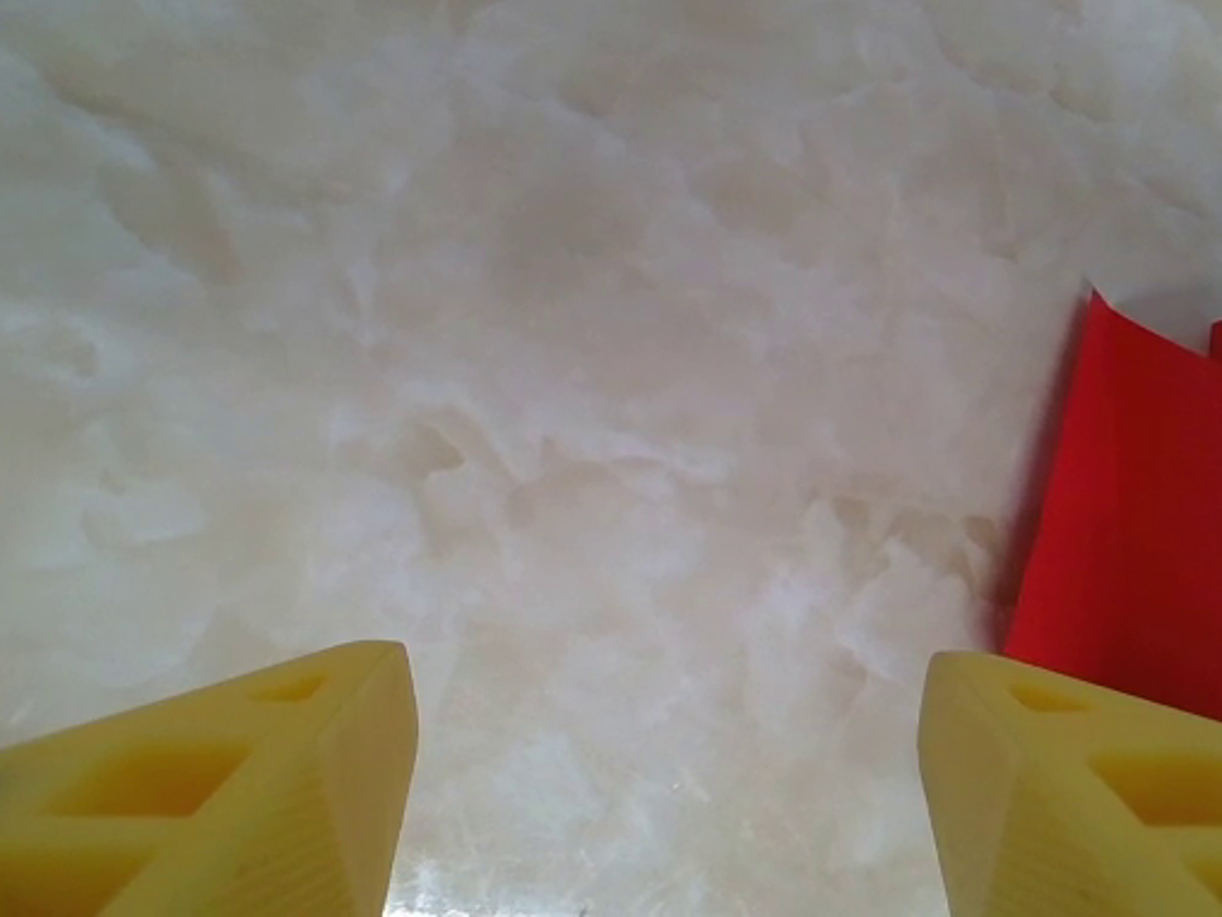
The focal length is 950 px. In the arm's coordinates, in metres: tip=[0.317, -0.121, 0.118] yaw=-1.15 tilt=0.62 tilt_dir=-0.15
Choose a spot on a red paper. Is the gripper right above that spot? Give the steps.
Red paper: pixel (1220, 489)
Where the gripper would land: (482, 541)
Offset right in the image ≈ 0.169 m
Offset up in the image ≈ 0.008 m
Image right, in the arm's axes = (cos(yaw), sin(yaw)) = (cos(-1.15), sin(-1.15)) = (0.408, -0.913)
Image up, in the arm's axes = (-sin(yaw), cos(yaw)) = (0.913, 0.408)
Move = offset right × image right + offset up × image up = 0.169 × (0.408, -0.913) + 0.008 × (0.913, 0.408) = (0.076, -0.151) m
Target = tip + move = (0.317, -0.121) + (0.076, -0.151) = (0.393, -0.272) m
Length of the move = √(0.076² + (-0.151)²) = 0.169 m
Lined up (within 0.02 m)? 0.169 ≥ 0.02, so no
